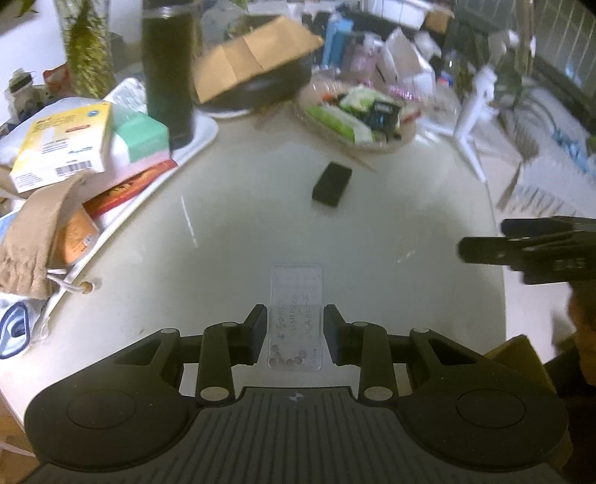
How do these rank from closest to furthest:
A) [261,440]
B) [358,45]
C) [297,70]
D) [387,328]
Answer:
1. [261,440]
2. [387,328]
3. [297,70]
4. [358,45]

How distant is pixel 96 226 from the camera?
8.94 inches

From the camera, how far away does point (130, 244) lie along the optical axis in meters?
0.249

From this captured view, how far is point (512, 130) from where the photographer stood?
117.5 centimetres

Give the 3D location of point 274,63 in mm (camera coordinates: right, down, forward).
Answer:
(-31, -267, 334)

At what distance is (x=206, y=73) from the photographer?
33.6cm

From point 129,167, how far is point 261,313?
0.254m

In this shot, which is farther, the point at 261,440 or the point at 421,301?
the point at 421,301

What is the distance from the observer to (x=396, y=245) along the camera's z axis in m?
0.300

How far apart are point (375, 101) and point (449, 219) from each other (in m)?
0.237

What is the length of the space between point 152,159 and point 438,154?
1.572ft

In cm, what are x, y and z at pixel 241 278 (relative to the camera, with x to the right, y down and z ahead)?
(-4.9, 2.8, 24.8)

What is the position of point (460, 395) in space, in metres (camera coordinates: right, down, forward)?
(0.041, 0.037, 0.053)

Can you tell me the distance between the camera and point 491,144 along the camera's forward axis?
1.005m

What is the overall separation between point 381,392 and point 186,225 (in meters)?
0.260

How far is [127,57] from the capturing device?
0.489m

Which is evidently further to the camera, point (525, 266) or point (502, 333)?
point (502, 333)

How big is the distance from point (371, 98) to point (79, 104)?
476mm

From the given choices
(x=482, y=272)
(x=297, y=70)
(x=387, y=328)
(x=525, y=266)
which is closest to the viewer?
(x=525, y=266)

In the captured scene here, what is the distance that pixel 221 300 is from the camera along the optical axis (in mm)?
232

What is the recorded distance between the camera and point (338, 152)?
1.289ft

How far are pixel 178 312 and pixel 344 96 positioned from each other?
46.4cm
